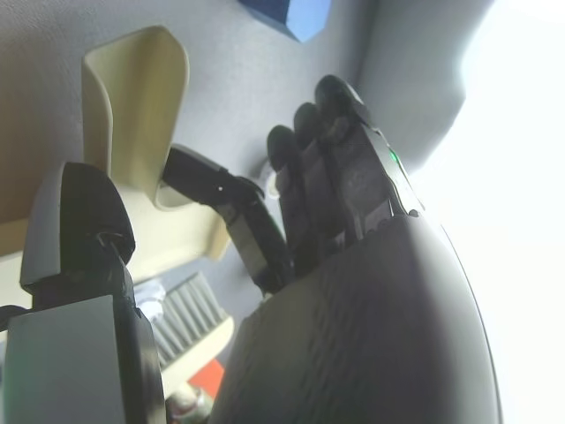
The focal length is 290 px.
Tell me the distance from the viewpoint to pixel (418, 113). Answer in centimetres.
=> Approx. 25.6 cm.
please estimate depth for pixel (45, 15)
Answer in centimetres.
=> Approx. 9.7 cm.
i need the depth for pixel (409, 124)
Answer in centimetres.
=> Approx. 26.9 cm.
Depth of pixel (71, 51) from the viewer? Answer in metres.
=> Approx. 0.109 m.
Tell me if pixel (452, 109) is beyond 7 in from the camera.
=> Yes.
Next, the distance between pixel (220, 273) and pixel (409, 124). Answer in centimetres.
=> Approx. 23.6 cm.
